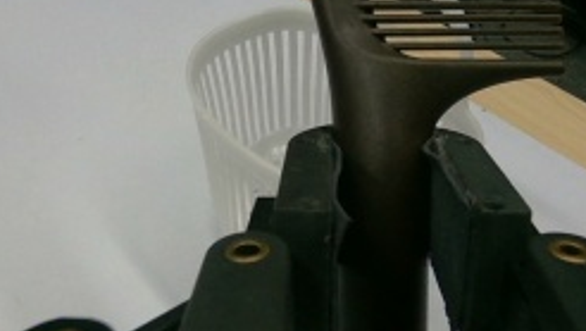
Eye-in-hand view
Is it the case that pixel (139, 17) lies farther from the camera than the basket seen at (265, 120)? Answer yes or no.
yes
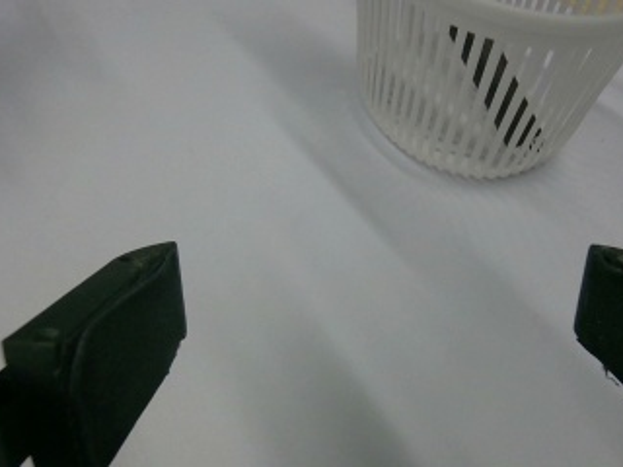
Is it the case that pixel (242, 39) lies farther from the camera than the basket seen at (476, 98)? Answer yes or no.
yes
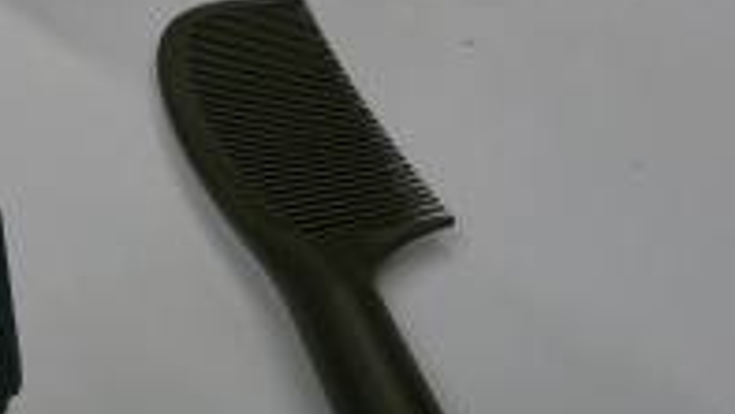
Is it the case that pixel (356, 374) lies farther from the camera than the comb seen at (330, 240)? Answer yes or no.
no
